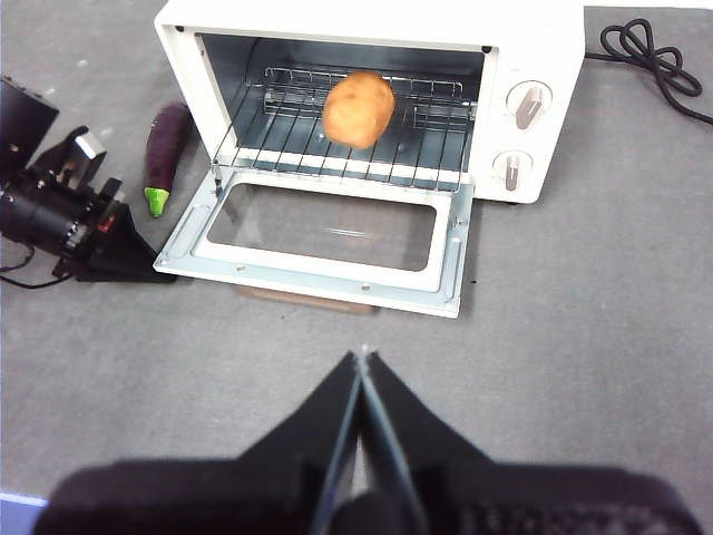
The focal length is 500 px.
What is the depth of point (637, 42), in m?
0.66
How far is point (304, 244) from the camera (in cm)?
54.7
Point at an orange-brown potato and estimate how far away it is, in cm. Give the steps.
Location: (359, 108)
Endpoints: (346, 145), (370, 71)
Size in the image = sqrt((370 - 346)**2 + (145 - 71)**2) = 78 px
Physical size ~ 7.4 cm
Distance = focal length * physical size / size in the image = 500 * 7.4 / 78 = 47.4 cm
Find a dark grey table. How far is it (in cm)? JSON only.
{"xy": [579, 336], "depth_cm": 46.7}
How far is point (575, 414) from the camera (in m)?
0.43
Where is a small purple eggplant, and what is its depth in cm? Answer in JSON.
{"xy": [168, 151], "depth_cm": 60.0}
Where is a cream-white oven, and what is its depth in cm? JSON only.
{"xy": [368, 22], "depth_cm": 41.4}
